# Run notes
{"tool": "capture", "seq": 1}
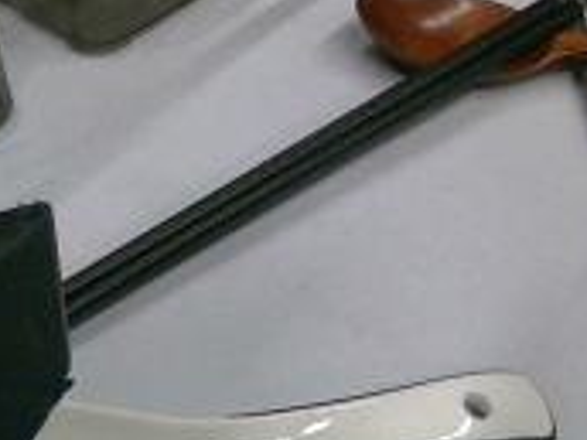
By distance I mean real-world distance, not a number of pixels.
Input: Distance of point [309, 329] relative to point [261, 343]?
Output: Roughly 0.012m.
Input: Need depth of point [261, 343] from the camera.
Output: Roughly 0.171m.
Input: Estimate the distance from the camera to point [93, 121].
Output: Roughly 0.215m.
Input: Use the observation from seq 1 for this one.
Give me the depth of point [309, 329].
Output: Roughly 0.175m.
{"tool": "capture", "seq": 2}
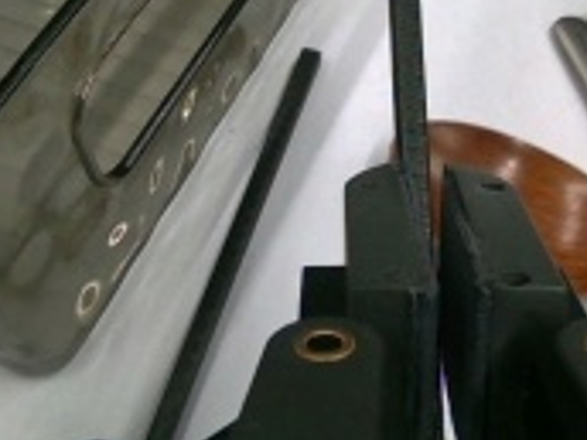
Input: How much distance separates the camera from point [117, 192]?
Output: Roughly 0.167m.
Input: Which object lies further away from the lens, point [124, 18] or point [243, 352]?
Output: Point [243, 352].
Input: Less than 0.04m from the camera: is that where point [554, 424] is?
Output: No.
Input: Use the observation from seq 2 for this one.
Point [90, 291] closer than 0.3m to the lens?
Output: Yes.
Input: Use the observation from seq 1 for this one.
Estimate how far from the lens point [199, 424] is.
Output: Roughly 0.150m.
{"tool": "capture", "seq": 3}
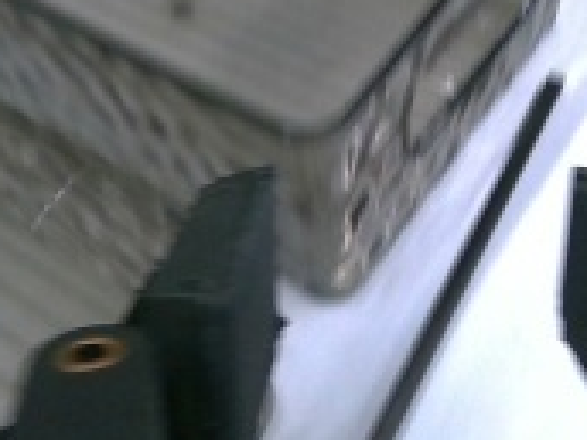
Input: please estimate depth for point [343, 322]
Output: Roughly 0.216m.
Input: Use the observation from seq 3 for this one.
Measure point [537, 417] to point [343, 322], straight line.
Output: Roughly 0.059m.
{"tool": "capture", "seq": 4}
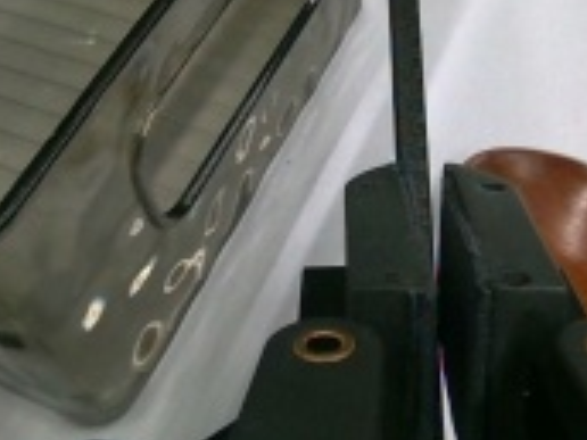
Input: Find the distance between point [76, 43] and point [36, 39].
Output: Roughly 0.013m.
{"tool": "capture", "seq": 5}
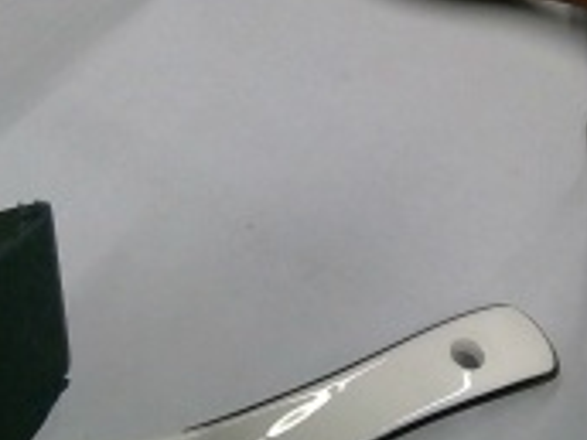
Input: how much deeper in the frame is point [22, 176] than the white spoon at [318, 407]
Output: Roughly 0.037m.
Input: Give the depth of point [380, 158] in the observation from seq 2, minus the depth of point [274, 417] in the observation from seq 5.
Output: 0.069m.
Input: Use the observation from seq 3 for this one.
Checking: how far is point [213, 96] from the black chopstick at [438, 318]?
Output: Roughly 0.095m.
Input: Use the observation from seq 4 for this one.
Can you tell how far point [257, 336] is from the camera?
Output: Roughly 0.177m.
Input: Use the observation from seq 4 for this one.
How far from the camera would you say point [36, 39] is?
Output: Roughly 0.233m.
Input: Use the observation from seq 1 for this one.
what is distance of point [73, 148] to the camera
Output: Roughly 0.208m.
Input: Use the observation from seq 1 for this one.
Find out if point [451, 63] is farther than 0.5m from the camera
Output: No.
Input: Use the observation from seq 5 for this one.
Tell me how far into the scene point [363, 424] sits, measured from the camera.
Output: Roughly 0.133m.
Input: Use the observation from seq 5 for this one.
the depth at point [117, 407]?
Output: Roughly 0.140m.
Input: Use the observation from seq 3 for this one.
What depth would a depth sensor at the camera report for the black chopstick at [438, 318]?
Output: Roughly 0.212m.
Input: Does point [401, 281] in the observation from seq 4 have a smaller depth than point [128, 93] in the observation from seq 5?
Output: Yes.
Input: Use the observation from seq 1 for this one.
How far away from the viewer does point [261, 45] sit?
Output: Roughly 0.242m.
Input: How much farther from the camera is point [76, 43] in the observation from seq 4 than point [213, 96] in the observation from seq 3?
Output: 0.067m.
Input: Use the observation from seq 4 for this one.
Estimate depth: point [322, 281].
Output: Roughly 0.087m.
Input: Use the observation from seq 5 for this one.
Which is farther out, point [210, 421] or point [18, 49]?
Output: Point [18, 49].
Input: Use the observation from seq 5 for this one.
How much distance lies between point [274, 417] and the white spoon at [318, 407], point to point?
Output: Roughly 0.008m.
